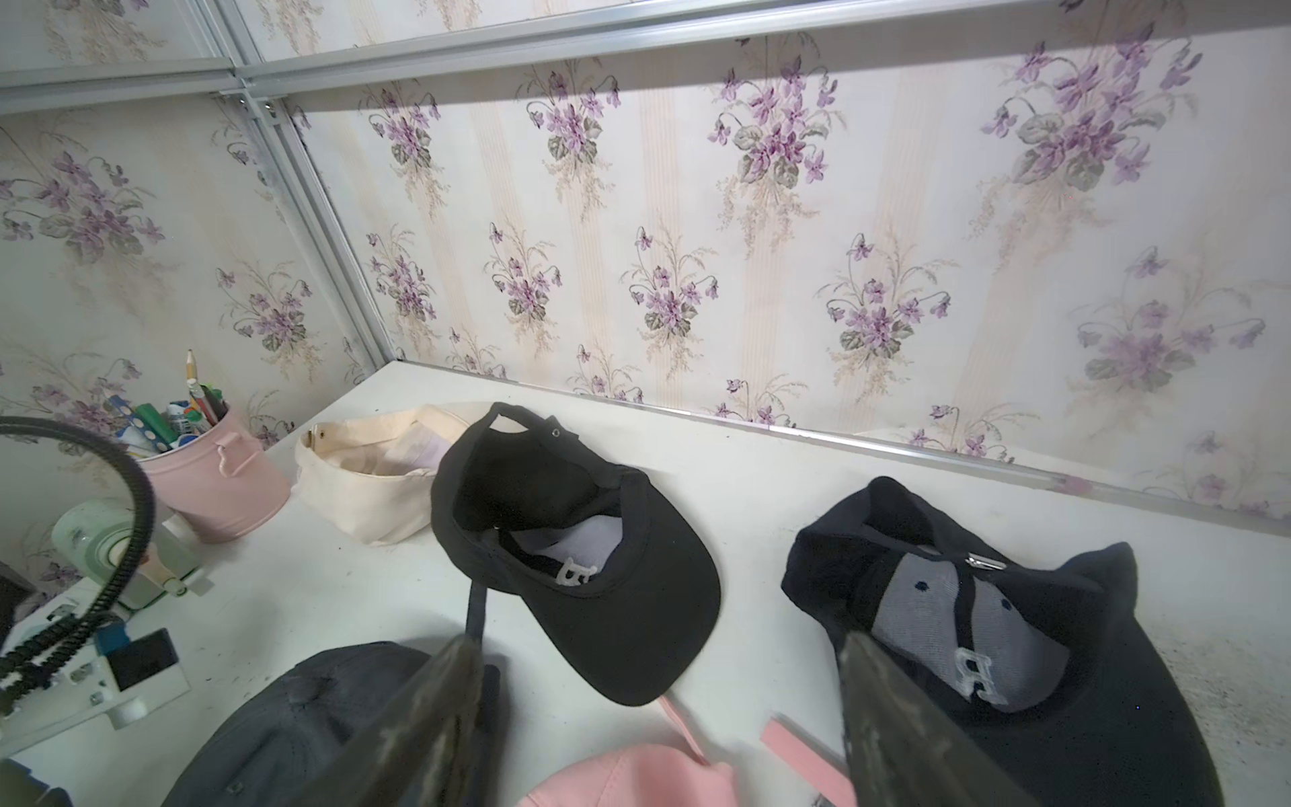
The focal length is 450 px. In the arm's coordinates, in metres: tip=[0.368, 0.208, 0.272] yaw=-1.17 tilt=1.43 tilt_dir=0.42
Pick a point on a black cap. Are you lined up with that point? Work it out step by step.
Black cap: at (531, 506)
Spot straight below the gripper: below the picture
Gap right in the picture ≈ -0.138 m
Gap up in the picture ≈ 0.255 m
Picture right, in the arm's axes = (cos(yaw), sin(yaw)) = (cos(-1.17), sin(-1.17)) = (0.390, -0.921)
Picture up, in the arm's axes = (-sin(yaw), cos(yaw)) = (0.921, 0.390)
Move = gap right · picture right + gap up · picture up = -0.138 · (0.390, -0.921) + 0.255 · (0.921, 0.390) = (0.181, 0.227) m
New position = tip + move = (0.368, 0.208) + (0.181, 0.227) = (0.549, 0.435) m
Distance to move = √(0.181² + 0.227²) = 0.290 m
Lined up (within 0.02 m)? 0.290 ≥ 0.02, so no
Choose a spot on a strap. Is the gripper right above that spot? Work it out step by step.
Strap: at (787, 746)
Spot straight below the gripper: below the picture
Gap right in the picture ≈ 0.065 m
Gap up in the picture ≈ 0.077 m
Picture right, in the arm's axes = (cos(yaw), sin(yaw)) = (cos(-1.17), sin(-1.17)) = (0.390, -0.921)
Picture up, in the arm's axes = (-sin(yaw), cos(yaw)) = (0.921, 0.390)
Move = gap right · picture right + gap up · picture up = 0.065 · (0.390, -0.921) + 0.077 · (0.921, 0.390) = (0.096, -0.030) m
New position = tip + move = (0.368, 0.208) + (0.096, -0.030) = (0.464, 0.178) m
Distance to move = √(0.096² + (-0.030)²) = 0.101 m
Lined up (within 0.02 m)? 0.101 ≥ 0.02, so no
